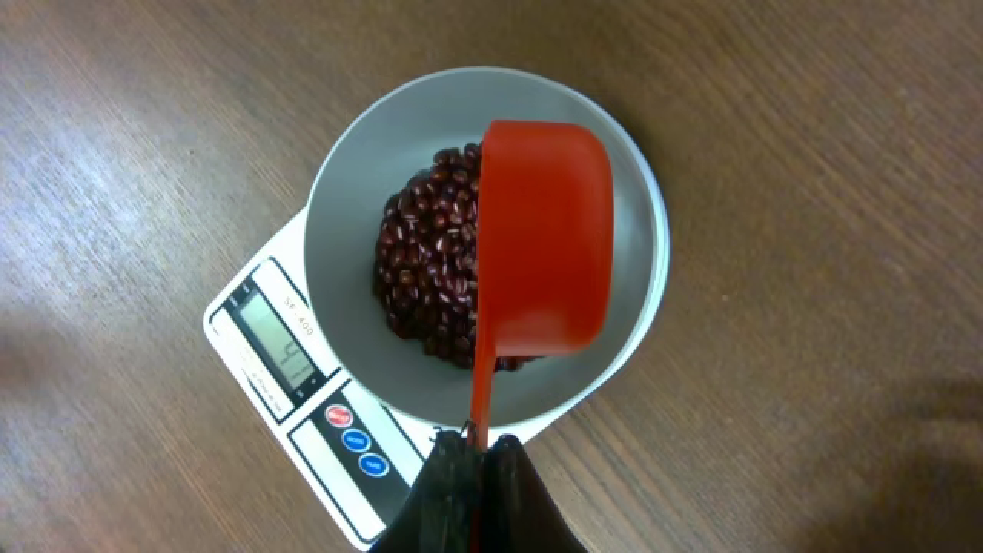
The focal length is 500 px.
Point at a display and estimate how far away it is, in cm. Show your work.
Location: (295, 367)
Endpoints: (247, 300), (301, 381)
Apparent span = sqrt((301 - 247)^2 + (381 - 300)^2) = 97 px
Physical span: about 5.1 cm
Distance from the camera = focal length * physical span / apparent span = 500 * 5.1 / 97 = 26.3 cm
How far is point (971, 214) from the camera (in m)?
0.213
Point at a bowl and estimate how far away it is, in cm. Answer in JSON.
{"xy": [435, 114], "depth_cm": 18.5}
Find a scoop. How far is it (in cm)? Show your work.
Location: (547, 197)
Endpoints: (479, 285), (608, 290)
Apparent span = sqrt((608 - 479)^2 + (290 - 285)^2) = 129 px
Physical span: about 2.4 cm
Distance from the camera = focal length * physical span / apparent span = 500 * 2.4 / 129 = 9.3 cm
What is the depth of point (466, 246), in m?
0.196
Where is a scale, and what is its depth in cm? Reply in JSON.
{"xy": [357, 446], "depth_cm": 23.9}
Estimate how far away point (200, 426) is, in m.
0.277
